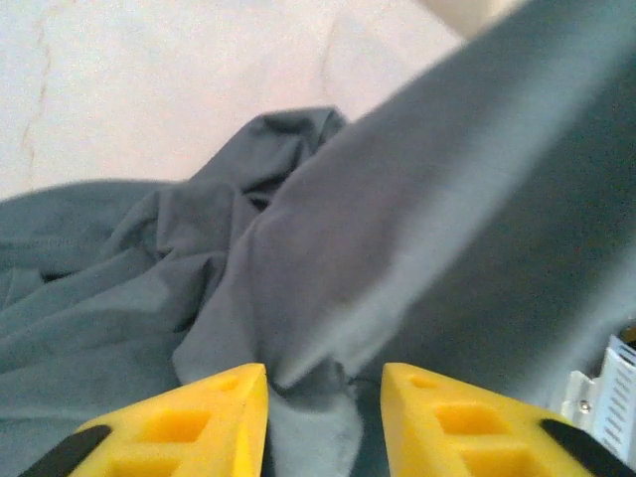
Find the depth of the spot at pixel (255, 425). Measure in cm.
8.6 cm
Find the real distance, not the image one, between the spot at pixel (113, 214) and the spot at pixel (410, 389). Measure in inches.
10.1 in
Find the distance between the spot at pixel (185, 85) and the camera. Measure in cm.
35.7 cm
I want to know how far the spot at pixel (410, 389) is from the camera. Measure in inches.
3.0 in
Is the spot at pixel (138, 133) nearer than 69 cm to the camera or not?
yes
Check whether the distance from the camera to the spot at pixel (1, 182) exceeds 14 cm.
yes
